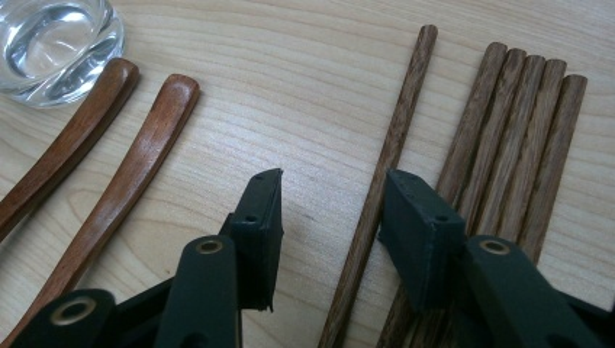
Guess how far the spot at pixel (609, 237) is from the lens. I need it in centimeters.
The spot at pixel (609, 237) sits about 10.3 cm away.
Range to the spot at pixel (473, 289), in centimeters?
The depth is 6.1 cm.
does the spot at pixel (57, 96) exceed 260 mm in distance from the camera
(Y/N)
N.
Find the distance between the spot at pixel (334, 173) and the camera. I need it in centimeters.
12.1 cm, roughly.
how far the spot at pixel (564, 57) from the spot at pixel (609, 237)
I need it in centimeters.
It's about 7.2 cm.
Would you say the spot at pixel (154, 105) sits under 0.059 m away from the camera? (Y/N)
N.
